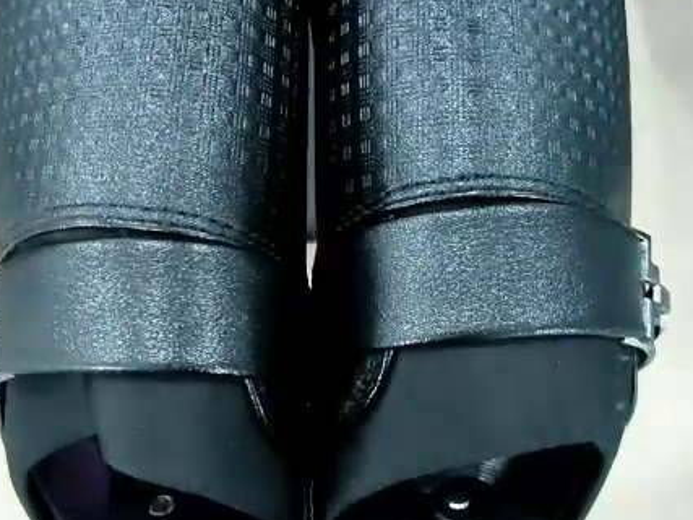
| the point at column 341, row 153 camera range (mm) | 106 |
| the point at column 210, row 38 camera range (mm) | 92 |
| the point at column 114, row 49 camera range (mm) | 89 |
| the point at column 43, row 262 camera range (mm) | 87 |
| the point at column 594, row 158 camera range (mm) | 99 |
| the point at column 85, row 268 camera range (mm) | 85 |
